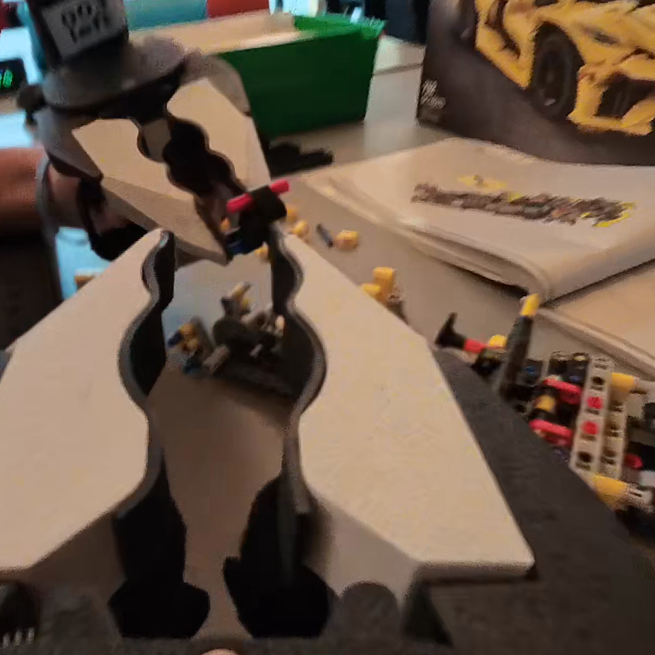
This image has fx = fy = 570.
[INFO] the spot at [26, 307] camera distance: 309 millimeters
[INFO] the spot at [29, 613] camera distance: 60 millimeters
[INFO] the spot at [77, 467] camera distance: 71 millimeters
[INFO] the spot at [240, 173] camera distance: 209 millimeters
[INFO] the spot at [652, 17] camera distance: 447 millimeters
